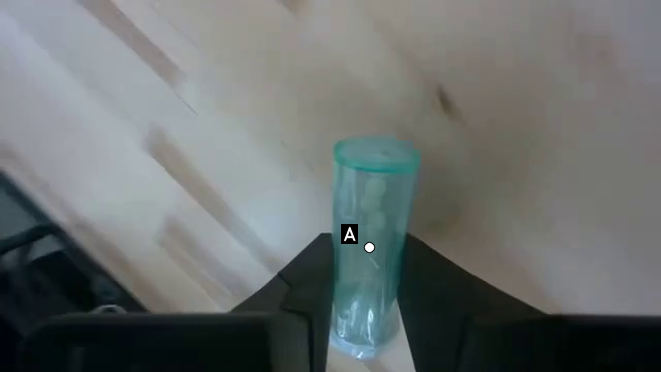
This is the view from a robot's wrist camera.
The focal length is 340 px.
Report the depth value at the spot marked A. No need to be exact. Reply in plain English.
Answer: Looking through the camera, the spot marked A is about 9 centimeters away.
